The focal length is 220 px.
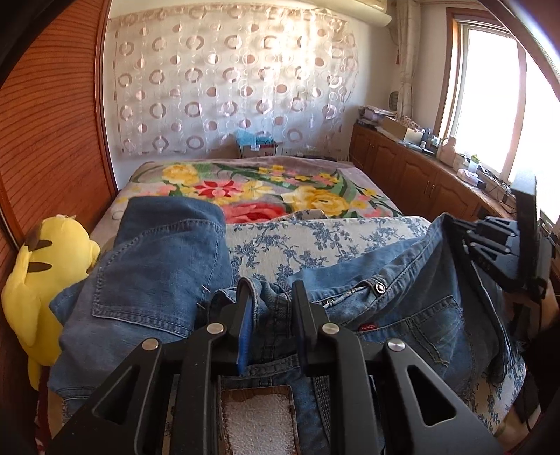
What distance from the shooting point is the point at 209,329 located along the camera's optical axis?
72 millimetres

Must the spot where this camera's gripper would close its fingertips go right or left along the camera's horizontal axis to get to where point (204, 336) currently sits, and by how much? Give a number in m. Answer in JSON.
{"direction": "left", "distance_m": 0.025}

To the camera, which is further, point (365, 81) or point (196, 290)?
point (365, 81)

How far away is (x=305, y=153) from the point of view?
1.977m

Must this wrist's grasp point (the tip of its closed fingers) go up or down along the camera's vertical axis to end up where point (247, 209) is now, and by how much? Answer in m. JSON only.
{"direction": "up", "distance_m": 0.137}

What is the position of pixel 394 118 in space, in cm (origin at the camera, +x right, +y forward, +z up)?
(113.2, 158.5, 110.2)

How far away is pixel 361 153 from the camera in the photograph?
6.224 ft

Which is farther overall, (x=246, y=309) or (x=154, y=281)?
(x=154, y=281)

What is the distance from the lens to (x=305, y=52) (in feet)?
4.476

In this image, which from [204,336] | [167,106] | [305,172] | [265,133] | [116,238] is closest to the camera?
[204,336]

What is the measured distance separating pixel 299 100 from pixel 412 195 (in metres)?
1.255

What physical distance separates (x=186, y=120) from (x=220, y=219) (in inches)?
68.60

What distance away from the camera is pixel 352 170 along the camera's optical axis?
4.507 feet

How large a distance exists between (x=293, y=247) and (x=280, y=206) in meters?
0.603

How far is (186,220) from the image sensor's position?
237 millimetres

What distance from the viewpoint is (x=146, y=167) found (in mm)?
1042

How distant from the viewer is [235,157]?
73.56 inches

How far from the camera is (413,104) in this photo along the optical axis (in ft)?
4.832

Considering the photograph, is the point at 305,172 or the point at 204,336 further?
the point at 305,172

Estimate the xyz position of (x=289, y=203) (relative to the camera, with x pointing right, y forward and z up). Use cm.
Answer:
(6.5, 92.2, 13.9)

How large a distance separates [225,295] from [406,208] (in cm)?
173.0

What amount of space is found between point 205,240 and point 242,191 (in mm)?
762

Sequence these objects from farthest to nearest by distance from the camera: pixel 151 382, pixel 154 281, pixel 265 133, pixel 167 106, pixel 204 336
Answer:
pixel 265 133 → pixel 167 106 → pixel 154 281 → pixel 204 336 → pixel 151 382

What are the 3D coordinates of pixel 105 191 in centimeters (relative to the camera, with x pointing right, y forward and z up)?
(-83.3, 81.0, 22.0)

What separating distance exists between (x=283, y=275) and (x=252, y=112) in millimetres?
1810

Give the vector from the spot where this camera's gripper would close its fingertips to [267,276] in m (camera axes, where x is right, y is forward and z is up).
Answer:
(-0.008, 0.129, -0.014)

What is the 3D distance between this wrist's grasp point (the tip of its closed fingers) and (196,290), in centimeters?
8.7
